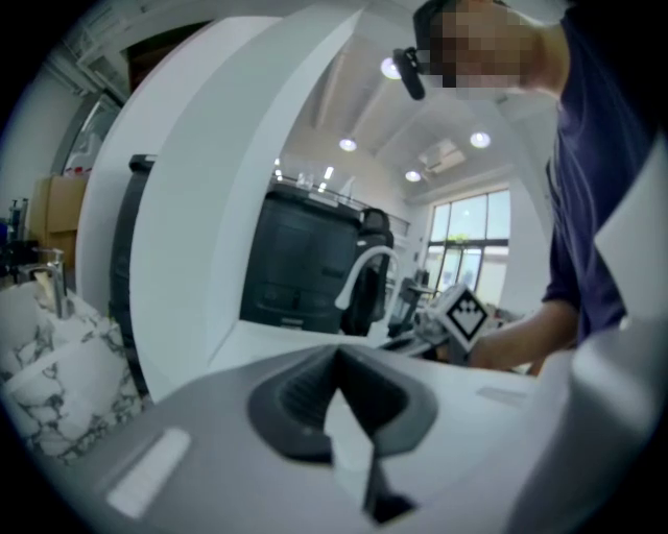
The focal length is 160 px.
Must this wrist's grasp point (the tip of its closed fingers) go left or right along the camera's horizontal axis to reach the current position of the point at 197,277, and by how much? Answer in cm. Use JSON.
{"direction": "left", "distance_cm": 25.7}

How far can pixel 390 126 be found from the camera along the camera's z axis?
3.799 m

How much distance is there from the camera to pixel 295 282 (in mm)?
683

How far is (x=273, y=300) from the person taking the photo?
65.9cm

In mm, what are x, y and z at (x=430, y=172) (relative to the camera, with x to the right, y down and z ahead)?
(3658, -3701, 4954)

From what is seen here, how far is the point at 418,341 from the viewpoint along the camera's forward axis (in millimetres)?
199

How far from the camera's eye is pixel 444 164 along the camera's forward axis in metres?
4.220

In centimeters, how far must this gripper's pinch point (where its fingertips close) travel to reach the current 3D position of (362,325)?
87.7

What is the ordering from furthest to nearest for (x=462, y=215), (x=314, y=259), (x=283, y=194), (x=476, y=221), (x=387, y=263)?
(x=462, y=215) > (x=476, y=221) > (x=387, y=263) > (x=314, y=259) > (x=283, y=194)

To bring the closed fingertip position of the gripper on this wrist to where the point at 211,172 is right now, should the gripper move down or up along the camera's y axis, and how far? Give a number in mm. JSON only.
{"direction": "up", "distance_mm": 228}

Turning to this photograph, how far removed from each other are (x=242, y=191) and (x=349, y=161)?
20.939 feet

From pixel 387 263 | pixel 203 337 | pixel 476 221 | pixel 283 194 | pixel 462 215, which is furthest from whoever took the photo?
pixel 462 215

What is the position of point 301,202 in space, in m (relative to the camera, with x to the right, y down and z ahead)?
(-0.150, -0.287, 0.646)

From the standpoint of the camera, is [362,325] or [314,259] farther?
[362,325]

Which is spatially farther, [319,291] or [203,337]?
[319,291]

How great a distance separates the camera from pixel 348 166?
5334 millimetres

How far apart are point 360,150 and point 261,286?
6658 millimetres

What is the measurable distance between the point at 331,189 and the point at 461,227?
4950mm

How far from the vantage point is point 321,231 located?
0.702 meters

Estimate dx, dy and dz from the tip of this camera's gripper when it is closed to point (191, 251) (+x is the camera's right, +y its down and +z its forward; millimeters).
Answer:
(-266, -83, 113)

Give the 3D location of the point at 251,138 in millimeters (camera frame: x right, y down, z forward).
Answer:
(-161, -249, 226)

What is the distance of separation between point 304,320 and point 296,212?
500 mm

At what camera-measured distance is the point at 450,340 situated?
0.158 m

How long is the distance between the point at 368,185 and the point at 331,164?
166.2 centimetres

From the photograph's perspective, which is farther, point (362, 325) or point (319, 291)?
point (362, 325)

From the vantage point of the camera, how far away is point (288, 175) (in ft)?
17.001

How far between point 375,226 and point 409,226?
6.551 metres
